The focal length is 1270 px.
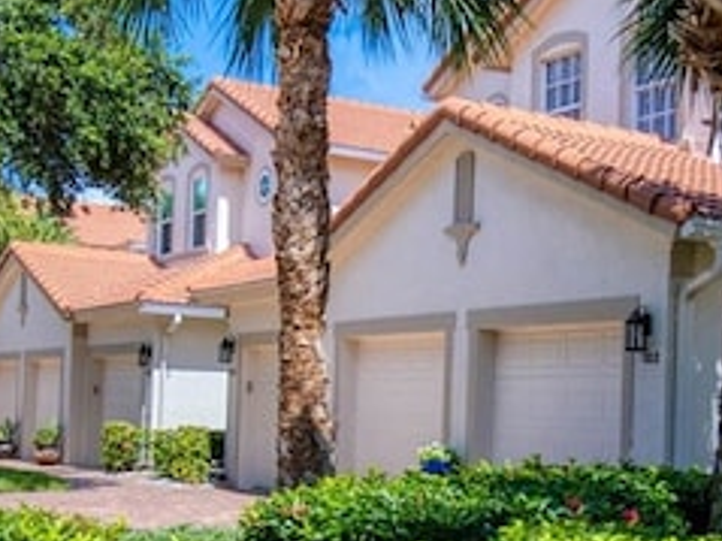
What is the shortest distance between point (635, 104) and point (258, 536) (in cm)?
1275

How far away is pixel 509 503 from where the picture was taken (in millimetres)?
7878

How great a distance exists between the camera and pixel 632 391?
43.6 feet

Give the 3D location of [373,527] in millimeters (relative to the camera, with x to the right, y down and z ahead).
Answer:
(72, 1524, 7410)

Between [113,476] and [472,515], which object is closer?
[472,515]

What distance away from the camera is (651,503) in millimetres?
8732

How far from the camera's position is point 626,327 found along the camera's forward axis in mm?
13255

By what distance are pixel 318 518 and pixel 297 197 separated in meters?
3.91

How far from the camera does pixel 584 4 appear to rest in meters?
20.0

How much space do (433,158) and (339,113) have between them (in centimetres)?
1026

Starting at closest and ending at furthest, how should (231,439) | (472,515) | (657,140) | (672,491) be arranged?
(472,515) → (672,491) → (657,140) → (231,439)

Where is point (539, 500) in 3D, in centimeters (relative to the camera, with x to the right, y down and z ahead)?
(113, 146, 792)

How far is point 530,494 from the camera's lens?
836 cm

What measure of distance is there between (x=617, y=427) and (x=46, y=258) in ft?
64.9

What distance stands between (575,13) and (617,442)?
8787 mm

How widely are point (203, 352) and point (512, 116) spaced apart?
34.9ft

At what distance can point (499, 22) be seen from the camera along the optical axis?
12.3 m

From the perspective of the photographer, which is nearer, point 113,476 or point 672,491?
point 672,491

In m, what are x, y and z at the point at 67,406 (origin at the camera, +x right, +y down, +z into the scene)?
(-6.55, 3.07, 28.50)

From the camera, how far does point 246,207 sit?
87.9 ft

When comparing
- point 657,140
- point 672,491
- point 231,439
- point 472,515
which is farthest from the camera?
point 231,439

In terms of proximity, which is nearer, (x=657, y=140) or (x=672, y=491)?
(x=672, y=491)

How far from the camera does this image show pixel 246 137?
26843 millimetres
